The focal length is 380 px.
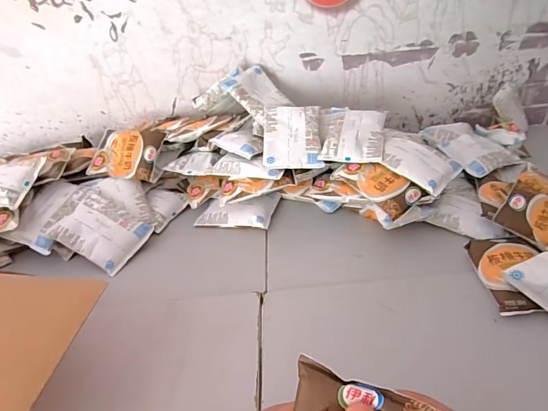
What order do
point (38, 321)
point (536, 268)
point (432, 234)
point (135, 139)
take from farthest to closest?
point (135, 139)
point (432, 234)
point (536, 268)
point (38, 321)

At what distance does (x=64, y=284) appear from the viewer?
0.421 metres

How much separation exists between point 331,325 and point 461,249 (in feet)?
0.715

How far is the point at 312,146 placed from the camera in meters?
0.608

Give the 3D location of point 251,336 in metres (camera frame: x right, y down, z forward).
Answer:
(-0.026, 0.157, 0.459)

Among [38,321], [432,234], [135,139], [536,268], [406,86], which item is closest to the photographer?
[38,321]

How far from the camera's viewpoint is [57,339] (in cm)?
36.2

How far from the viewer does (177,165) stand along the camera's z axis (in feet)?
2.237

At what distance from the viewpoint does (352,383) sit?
0.267 meters

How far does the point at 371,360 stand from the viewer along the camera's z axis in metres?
0.428

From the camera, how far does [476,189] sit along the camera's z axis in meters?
0.592

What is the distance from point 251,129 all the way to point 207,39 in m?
0.184

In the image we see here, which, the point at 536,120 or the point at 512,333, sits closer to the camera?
the point at 512,333

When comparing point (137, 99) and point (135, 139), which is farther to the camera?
point (137, 99)

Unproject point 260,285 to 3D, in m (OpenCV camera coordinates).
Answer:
(-0.019, 0.111, 0.528)

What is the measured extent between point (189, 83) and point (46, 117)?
0.977ft

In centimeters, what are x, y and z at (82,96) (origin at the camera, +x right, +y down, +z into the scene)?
(-36.7, -20.9, 75.7)

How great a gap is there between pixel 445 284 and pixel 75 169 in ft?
2.018

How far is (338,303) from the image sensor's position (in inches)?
18.57

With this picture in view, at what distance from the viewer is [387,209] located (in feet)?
1.747

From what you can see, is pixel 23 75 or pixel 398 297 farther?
pixel 23 75

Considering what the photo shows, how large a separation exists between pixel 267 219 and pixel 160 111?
34.7cm

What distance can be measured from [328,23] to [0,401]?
69.2 centimetres
